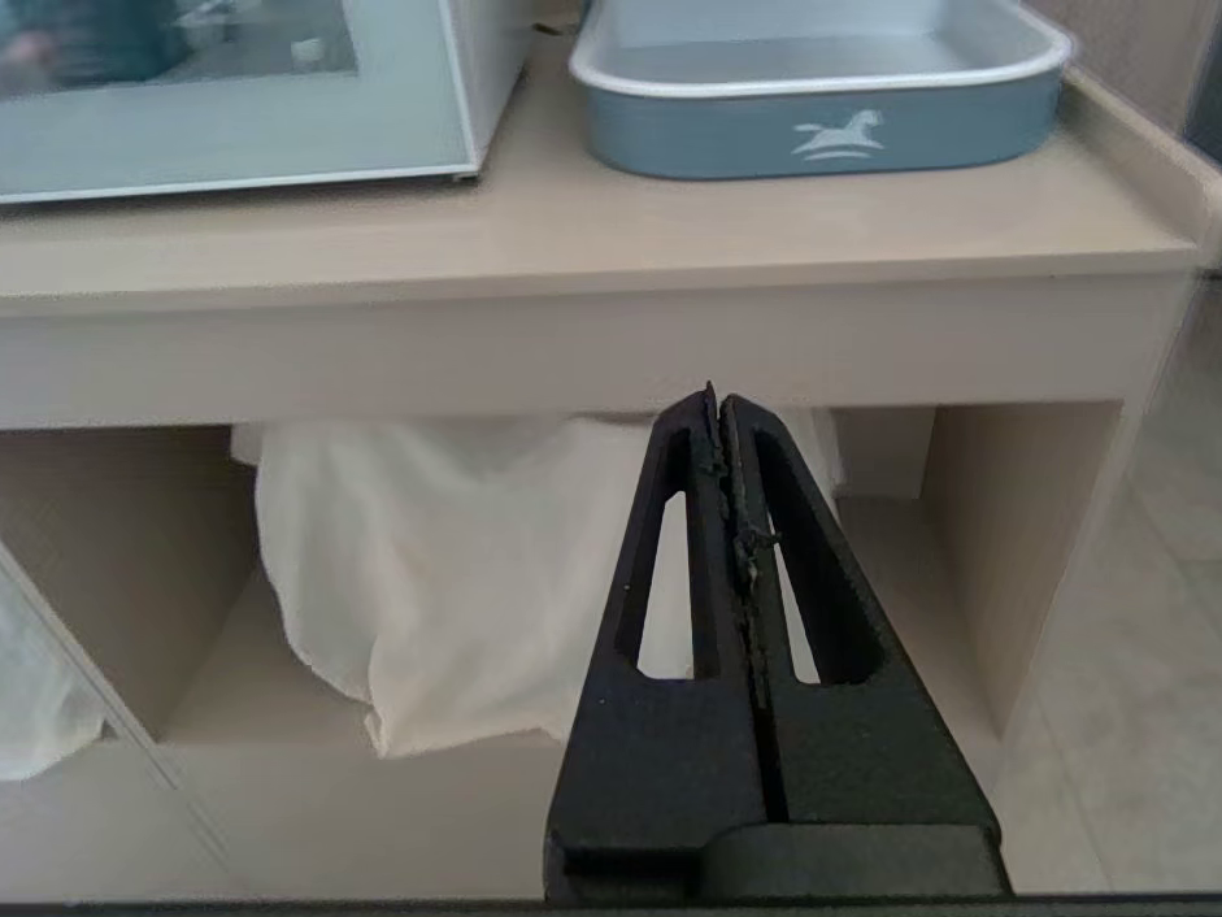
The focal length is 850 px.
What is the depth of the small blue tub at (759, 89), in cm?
55.2
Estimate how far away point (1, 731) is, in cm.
82.3
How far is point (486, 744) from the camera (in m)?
0.802
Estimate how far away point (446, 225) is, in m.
0.529
